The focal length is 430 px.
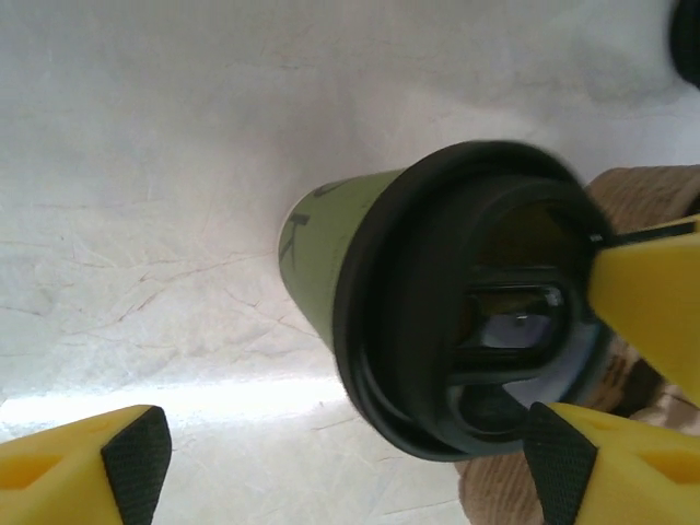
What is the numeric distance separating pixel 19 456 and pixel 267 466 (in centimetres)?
16.8

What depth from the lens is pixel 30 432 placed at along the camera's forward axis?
17.0 cm

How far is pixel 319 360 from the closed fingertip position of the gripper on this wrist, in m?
0.129

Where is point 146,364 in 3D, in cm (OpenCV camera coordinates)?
(-8.6, 4.4, 18.5)

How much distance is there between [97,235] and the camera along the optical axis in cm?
16.8

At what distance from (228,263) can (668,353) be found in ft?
0.521

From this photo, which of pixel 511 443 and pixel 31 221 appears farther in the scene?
pixel 31 221

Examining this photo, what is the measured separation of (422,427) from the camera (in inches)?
4.06

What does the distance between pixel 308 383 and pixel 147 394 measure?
0.076 meters

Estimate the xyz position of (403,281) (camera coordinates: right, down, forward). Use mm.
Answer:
(13, 4, 96)

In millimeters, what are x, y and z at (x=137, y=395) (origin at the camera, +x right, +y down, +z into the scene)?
(-90, 57, 185)

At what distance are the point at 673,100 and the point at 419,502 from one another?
0.331 metres

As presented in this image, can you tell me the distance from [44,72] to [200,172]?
0.204 ft

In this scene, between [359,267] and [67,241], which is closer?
[359,267]

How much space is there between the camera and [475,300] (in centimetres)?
10.0

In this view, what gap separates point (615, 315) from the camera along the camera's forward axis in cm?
10.2

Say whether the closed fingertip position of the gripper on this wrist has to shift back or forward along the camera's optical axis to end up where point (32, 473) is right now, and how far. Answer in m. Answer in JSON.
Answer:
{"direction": "back", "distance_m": 0.024}

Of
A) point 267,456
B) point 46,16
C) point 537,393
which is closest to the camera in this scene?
point 537,393

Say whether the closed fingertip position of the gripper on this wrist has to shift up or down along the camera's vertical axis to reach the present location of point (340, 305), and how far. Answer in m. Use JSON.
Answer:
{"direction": "up", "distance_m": 0.026}

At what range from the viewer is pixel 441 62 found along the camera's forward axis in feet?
0.718

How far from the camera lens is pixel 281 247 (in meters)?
0.189

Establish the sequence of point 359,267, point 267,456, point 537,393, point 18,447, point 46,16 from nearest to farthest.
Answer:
point 18,447 → point 359,267 → point 537,393 → point 46,16 → point 267,456

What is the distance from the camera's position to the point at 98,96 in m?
0.159

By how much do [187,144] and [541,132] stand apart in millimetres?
203

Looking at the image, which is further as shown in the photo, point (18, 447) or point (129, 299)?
point (129, 299)

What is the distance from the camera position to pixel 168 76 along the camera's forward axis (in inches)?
6.61

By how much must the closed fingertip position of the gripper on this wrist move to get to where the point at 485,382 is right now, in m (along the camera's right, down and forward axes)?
(0.033, -0.007, 0.009)
